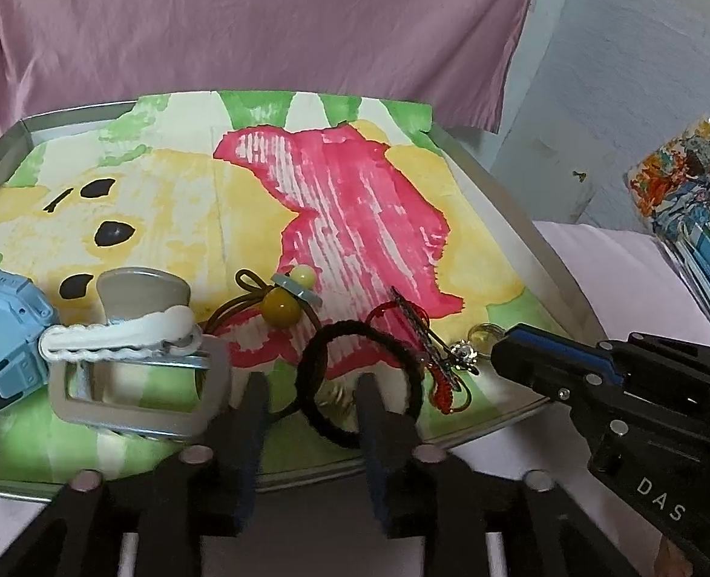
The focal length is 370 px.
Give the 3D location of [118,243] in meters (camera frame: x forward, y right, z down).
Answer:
(0.163, -0.121, -0.024)

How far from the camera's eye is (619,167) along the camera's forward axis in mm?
886

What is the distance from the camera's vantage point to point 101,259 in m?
0.154

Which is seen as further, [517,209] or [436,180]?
[436,180]

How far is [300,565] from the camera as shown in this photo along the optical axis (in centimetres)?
10.1

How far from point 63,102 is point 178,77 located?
262 mm

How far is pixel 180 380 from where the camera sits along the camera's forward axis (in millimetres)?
128

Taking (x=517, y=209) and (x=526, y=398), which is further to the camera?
(x=517, y=209)

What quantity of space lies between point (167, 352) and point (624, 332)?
31.5cm

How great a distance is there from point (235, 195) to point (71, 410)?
0.158 m

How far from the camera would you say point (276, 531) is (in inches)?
4.21

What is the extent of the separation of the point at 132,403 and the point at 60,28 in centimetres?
79.8

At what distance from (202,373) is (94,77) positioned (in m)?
0.763

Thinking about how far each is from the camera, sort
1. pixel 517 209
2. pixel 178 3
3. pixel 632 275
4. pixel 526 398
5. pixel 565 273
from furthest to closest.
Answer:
pixel 178 3 > pixel 632 275 > pixel 517 209 > pixel 565 273 > pixel 526 398

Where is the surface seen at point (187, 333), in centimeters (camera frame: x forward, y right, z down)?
(10.3, -4.9, 1.3)

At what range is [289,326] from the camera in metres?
0.156

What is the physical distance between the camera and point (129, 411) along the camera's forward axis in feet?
0.300

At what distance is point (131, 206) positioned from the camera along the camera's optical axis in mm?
183

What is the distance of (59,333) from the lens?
9.2 cm

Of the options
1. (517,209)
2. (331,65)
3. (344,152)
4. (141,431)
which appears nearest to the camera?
(141,431)

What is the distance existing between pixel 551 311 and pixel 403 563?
0.165 m

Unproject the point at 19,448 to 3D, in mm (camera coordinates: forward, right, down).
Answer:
(88, -125, 62)

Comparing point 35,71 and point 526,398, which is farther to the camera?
point 35,71
